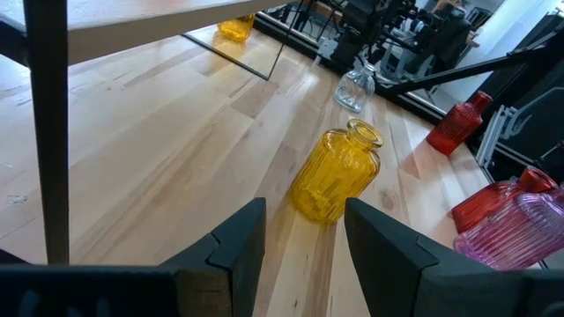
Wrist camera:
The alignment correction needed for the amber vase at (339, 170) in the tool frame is 3.8cm to the right and 3.8cm down.
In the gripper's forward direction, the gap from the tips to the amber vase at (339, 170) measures 13.5cm.
